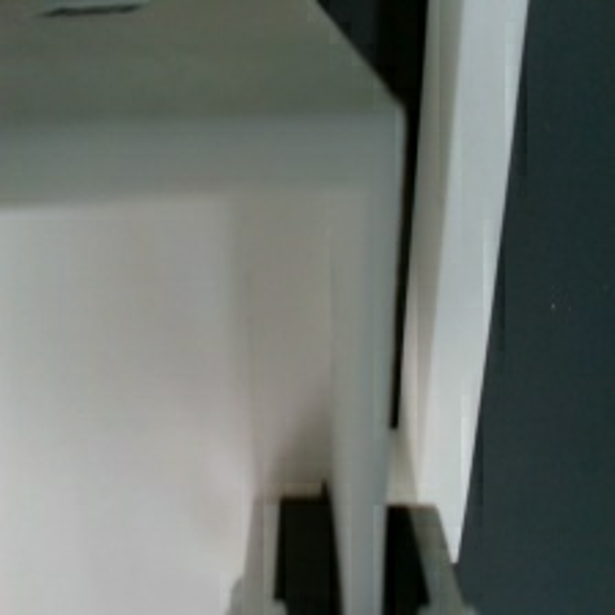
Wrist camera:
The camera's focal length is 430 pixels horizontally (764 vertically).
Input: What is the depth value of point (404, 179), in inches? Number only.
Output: 6.6
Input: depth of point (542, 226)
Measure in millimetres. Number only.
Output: 180
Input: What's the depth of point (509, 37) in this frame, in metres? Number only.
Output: 0.128
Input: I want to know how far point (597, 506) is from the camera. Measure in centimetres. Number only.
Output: 22.0
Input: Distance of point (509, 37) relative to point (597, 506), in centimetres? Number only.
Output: 16.2
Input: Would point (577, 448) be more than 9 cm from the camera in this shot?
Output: Yes
